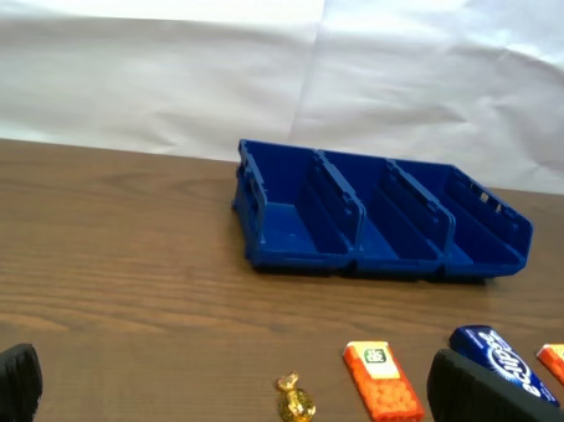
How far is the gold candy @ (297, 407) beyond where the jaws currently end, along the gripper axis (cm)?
12.1
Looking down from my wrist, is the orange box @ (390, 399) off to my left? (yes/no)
no
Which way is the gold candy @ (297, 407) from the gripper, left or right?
right
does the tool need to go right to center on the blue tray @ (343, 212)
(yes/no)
yes
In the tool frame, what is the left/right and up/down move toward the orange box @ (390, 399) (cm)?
right by 11.0 / down by 16.7
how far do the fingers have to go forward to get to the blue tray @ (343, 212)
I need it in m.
0.303
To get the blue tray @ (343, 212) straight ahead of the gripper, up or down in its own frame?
down
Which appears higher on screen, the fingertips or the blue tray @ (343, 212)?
the blue tray @ (343, 212)
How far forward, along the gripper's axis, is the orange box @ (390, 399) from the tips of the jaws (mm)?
138
